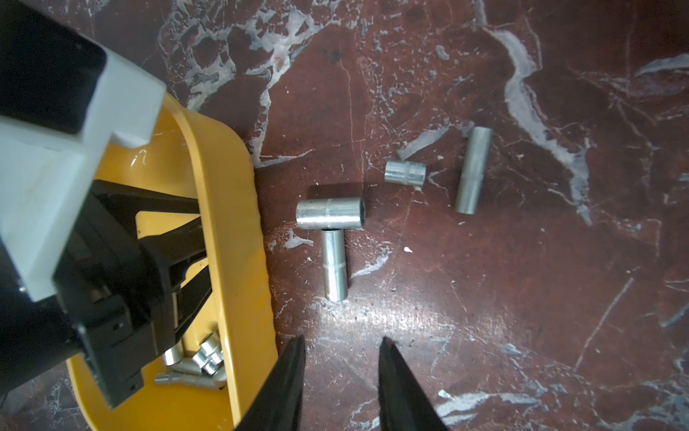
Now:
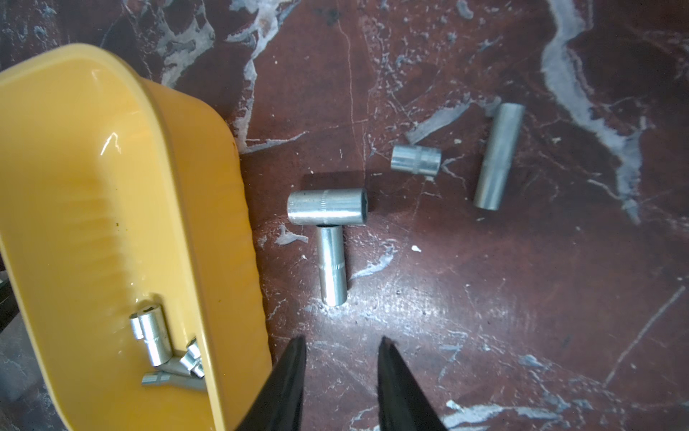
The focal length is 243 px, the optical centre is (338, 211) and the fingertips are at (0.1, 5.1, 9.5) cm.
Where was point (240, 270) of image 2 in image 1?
[252, 272]
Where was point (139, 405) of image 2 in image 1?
[153, 404]
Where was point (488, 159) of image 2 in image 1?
[465, 172]
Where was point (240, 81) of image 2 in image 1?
[257, 107]
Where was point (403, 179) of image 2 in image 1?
[396, 189]
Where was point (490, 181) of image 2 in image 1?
[467, 190]
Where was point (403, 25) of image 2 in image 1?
[393, 64]
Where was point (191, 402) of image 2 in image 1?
[201, 400]
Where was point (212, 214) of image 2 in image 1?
[233, 219]
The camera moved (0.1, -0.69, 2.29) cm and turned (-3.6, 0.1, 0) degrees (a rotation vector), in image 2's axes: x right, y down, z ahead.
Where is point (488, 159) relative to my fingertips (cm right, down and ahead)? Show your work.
Match in image 1: (465, 172)
Lens distortion: small
Without the rotation = (465, 172) rotated by (3.6, -0.1, 0) degrees = (466, 156)
Disparity in x = 466 - 488 = -22 px
Pixels from centre = 466 - 338 = 128 px
Depth = (focal length · move right - pixels from centre · move ahead) / disparity = (243 · 0.1 - 128 · 2.29) / (-22) = (24.3 - 293.12) / (-22) = -268.82 / (-22) = 12.2 cm
Right of the camera ≈ 7.5 cm
Down from the camera ≈ -2.4 cm
Offset = (right, down, depth) - fingertips = (7.5, -2.4, 12.2) - (0.1, 5.1, 9.5) = (7.4, -7.5, 2.7) cm
Between the fingers? no
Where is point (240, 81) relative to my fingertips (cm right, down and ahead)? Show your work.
Match in image 1: (257, 107)
Lens distortion: small
Without the rotation = (257, 107) rotated by (3.6, -0.1, 0) degrees = (254, 88)
Disparity in x = 254 - 240 = 14 px
Pixels from centre = 254 - 338 = -84 px
Depth = (focal length · move right - pixels from centre · move ahead) / disparity = (243 · 0.1 - (-84) · 2.29) / 14 = (24.3 - (-192.36)) / 14 = 216.66 / 14 = 15.5 cm
Right of the camera ≈ -6.2 cm
Down from the camera ≈ -7.8 cm
Offset = (right, down, depth) - fingertips = (-6.2, -7.8, 15.5) - (0.1, 5.1, 9.5) = (-6.3, -12.9, 6.0) cm
Between the fingers? no
